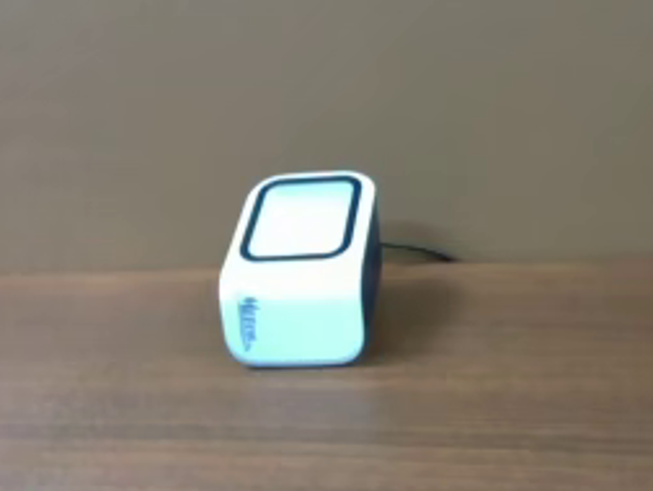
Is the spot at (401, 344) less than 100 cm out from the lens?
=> yes
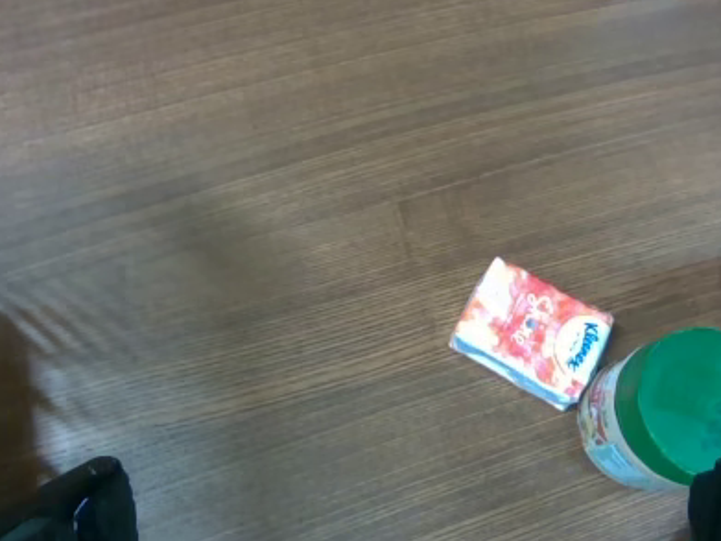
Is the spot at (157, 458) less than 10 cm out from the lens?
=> no
